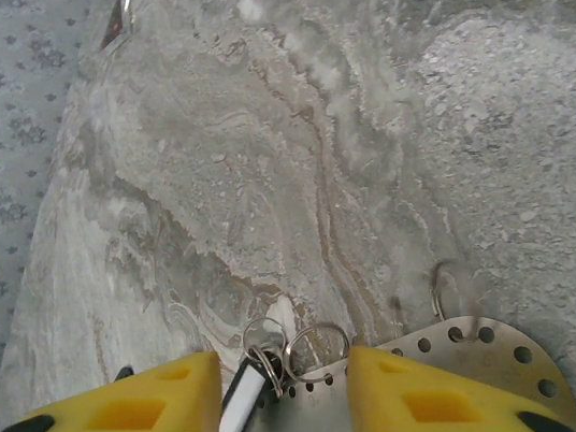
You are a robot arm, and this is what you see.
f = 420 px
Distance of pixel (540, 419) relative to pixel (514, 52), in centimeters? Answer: About 10.4 cm apart.
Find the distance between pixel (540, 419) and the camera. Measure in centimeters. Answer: About 6.2 cm from the camera.
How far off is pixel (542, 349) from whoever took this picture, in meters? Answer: 0.104 m or so.
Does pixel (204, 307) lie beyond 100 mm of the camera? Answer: Yep.
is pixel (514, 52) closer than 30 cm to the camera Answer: Yep.
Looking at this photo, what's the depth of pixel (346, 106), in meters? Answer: About 0.172 m.
